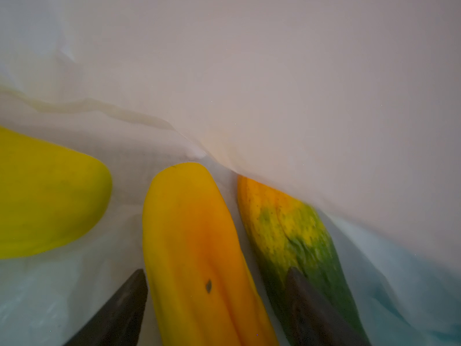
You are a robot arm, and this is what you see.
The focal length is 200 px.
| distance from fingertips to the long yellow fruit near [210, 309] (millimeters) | 13 |
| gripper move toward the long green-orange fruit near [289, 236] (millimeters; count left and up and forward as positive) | (-45, +2, +23) |
